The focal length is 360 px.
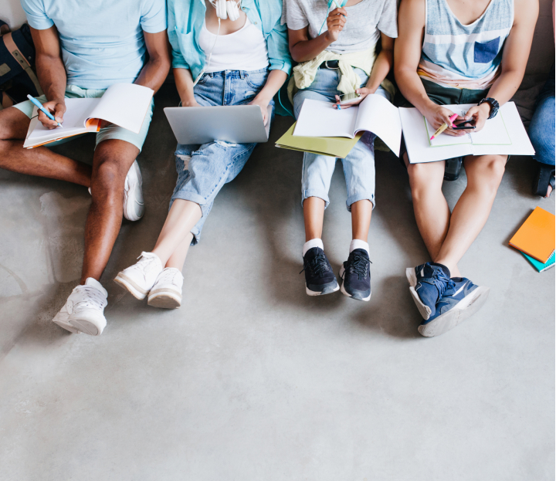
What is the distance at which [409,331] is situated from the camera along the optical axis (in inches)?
52.1

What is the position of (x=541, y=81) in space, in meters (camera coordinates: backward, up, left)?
(-1.79, 0.78, -1.29)

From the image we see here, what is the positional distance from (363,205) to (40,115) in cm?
133

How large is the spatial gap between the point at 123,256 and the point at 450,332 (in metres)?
1.34

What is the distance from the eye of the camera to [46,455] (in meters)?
1.13

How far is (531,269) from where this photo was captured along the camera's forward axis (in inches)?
56.7

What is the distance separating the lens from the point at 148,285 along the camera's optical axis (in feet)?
4.25

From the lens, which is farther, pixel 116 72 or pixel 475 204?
pixel 116 72

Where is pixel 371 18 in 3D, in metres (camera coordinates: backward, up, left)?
(-1.59, 0.97, -0.41)

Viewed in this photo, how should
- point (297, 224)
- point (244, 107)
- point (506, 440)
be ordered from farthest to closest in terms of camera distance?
point (297, 224) → point (244, 107) → point (506, 440)

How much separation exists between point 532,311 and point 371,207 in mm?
700

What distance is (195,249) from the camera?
157 centimetres

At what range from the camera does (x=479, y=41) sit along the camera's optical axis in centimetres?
152

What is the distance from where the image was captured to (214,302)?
1420mm

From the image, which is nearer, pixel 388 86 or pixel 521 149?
pixel 521 149

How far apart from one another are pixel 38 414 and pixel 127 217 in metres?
0.80

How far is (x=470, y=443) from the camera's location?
1.11m

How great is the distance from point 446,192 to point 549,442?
3.35 feet

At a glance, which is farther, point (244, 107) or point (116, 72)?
point (116, 72)

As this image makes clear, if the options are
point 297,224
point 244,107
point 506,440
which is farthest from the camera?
point 297,224

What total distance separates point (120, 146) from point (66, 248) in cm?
51

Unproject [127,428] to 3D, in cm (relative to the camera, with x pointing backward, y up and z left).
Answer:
(-117, -60, 48)

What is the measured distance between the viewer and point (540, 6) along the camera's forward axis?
1.66 metres
